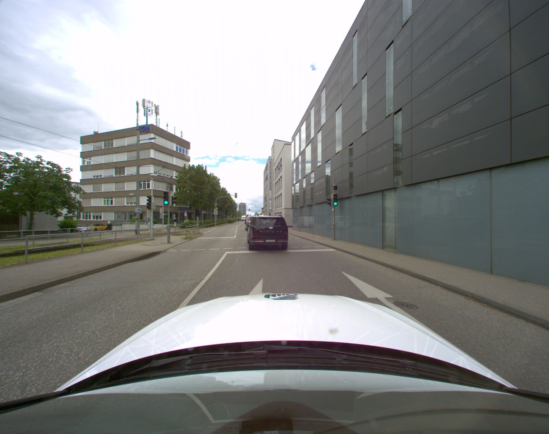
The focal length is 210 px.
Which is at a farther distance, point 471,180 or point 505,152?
point 471,180

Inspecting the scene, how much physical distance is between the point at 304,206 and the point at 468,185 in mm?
17662

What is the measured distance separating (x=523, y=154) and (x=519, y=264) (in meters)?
2.56

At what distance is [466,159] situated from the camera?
5.93 metres

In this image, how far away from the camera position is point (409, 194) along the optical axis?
325 inches

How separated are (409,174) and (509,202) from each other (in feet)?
10.7

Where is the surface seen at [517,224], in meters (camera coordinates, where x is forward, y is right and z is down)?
(4.92, 5.73, 0.22)

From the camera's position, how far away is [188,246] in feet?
40.1

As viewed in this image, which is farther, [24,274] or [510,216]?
[24,274]

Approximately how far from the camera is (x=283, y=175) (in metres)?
38.3

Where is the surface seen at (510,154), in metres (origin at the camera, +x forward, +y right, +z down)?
(4.93, 5.58, -1.46)

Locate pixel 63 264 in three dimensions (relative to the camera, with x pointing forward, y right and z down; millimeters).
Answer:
(6880, -7206, 1605)

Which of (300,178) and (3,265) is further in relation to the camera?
(300,178)

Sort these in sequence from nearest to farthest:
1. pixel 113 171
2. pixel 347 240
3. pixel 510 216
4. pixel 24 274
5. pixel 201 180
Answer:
pixel 510 216, pixel 24 274, pixel 347 240, pixel 201 180, pixel 113 171

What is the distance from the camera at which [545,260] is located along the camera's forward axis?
4.45 meters

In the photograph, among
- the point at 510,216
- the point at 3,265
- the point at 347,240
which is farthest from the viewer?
the point at 347,240

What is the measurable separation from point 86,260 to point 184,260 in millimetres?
3454

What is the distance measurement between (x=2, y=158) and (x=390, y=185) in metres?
28.9

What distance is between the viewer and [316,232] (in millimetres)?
19850

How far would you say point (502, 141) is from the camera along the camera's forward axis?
5.12 m

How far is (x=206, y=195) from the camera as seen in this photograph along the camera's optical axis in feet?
168

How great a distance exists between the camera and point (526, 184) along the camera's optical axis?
4768 millimetres

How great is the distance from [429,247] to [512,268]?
2348 millimetres
